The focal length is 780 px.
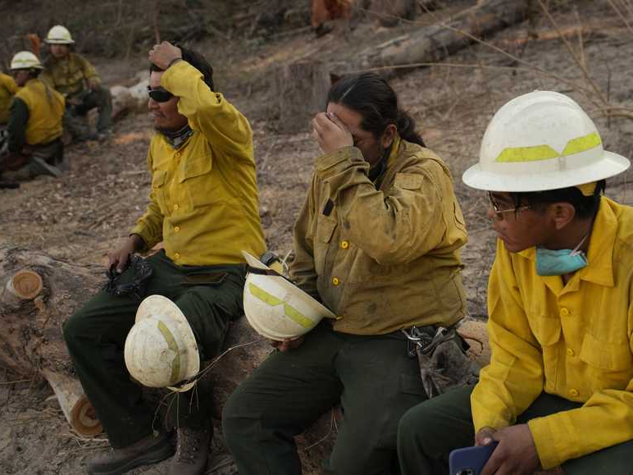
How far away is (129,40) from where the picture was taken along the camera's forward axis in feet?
45.7

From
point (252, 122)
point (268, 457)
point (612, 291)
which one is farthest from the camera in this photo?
point (252, 122)

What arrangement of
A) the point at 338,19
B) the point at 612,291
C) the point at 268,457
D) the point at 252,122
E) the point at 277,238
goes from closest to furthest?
the point at 612,291 < the point at 268,457 < the point at 277,238 < the point at 252,122 < the point at 338,19

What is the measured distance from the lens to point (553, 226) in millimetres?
2218

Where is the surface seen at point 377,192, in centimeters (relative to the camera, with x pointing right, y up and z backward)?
(21, 15, -266)

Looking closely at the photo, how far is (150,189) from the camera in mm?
7527

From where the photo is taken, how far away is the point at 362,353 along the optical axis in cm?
285

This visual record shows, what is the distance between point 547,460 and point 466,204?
3.69 m

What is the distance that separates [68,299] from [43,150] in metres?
5.33

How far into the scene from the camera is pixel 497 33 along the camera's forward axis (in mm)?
10565

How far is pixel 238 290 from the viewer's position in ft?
11.5

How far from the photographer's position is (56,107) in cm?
918

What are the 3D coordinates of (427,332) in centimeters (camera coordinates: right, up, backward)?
(40, -35, -284)

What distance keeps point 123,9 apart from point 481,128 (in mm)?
9649

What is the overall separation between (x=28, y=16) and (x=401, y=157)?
13774 millimetres

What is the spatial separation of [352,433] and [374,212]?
752 mm

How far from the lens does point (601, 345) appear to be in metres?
2.17

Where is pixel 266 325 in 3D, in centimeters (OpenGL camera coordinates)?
(-18, -32, -287)

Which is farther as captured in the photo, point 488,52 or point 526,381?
point 488,52

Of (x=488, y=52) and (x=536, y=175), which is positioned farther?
(x=488, y=52)

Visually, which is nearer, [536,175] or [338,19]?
[536,175]

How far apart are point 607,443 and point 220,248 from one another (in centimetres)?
200

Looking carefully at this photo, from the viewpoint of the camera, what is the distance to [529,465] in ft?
7.07
